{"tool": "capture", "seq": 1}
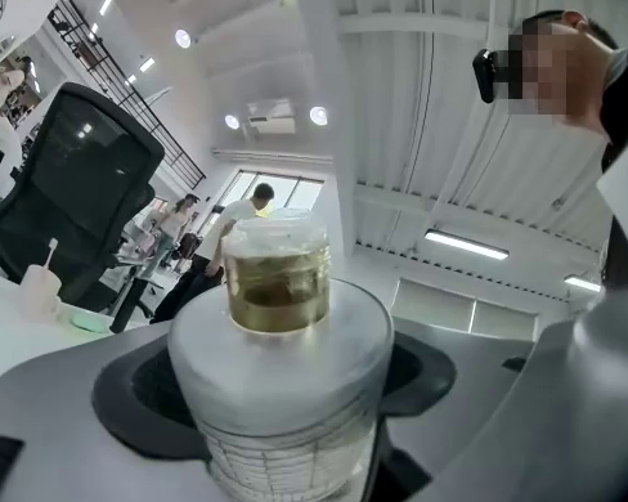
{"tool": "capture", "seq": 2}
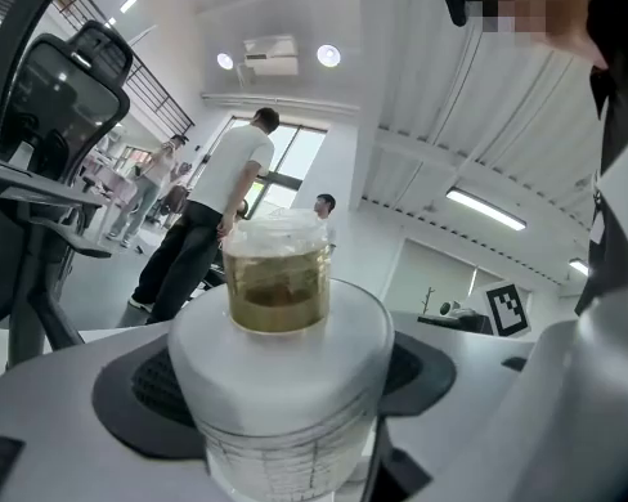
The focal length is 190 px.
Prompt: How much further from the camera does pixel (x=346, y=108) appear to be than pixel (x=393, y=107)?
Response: 2.10 metres behind.

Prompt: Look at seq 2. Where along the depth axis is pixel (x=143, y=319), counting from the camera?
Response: The camera is 0.91 metres from pixel (x=143, y=319).

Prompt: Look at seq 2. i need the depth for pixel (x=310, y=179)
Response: The camera is 3.92 metres from pixel (x=310, y=179).

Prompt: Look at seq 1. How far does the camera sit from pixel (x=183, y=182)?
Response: The depth is 4.99 metres.

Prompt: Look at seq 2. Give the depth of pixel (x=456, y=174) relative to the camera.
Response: Pixel (x=456, y=174) sits about 1.83 metres away.

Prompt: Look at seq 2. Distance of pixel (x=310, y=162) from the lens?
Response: 4.26 metres, roughly.

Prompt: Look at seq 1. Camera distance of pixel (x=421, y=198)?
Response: 2.20 metres.

